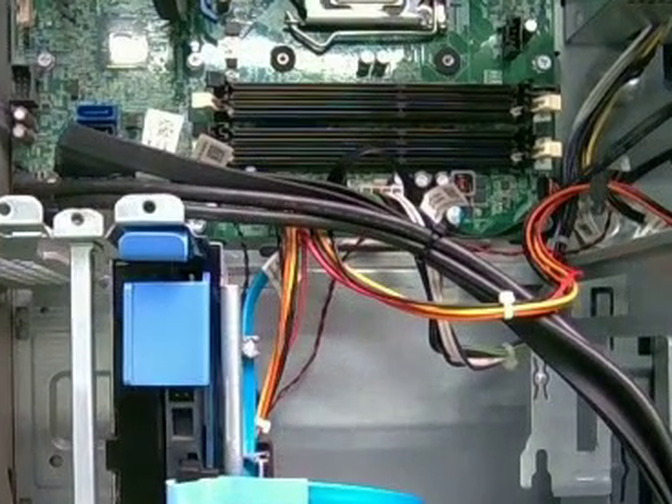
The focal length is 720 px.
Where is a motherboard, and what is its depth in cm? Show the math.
Position in the image: (364, 46)
Endpoints: (15, 73), (554, 73)
Span in pixels = 554 - 15 = 539 px
True span ~ 24.2 cm
Distance from the camera = focal length * true span / span in pixels = 720 * 24.2 / 539 = 32.3 cm
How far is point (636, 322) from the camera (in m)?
0.269
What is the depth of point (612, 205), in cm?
31.9
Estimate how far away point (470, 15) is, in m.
0.329
